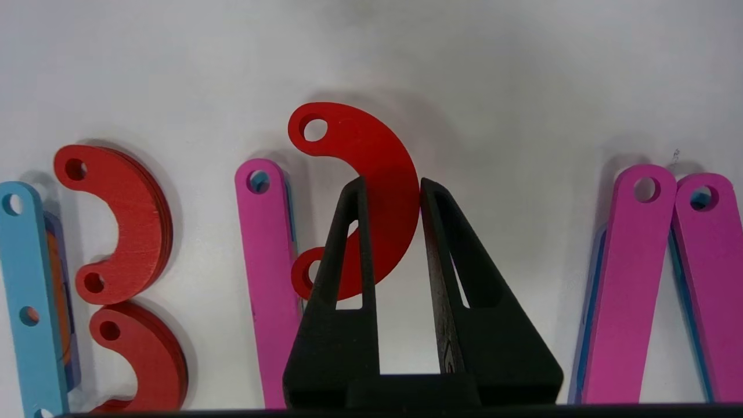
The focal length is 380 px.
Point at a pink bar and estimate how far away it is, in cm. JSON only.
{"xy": [262, 206], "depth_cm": 15.3}
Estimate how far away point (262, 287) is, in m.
0.158
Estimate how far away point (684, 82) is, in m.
0.139
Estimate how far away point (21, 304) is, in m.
0.165
